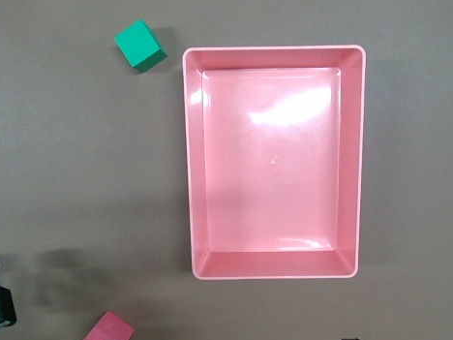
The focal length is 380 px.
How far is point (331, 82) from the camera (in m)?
0.586
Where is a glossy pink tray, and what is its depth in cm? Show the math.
Pixel: (274, 114)
Edge pixels: (273, 47), (277, 277)
Size in pixels = √((277 - 273)² + (277 - 47)²) = 230 px
Actual size ≈ 32.6 cm
Depth = focal length × actual size / size in pixels = 380 × 32.6 / 230 = 53.9 cm
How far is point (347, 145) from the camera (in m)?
0.567
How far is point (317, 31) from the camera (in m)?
0.572
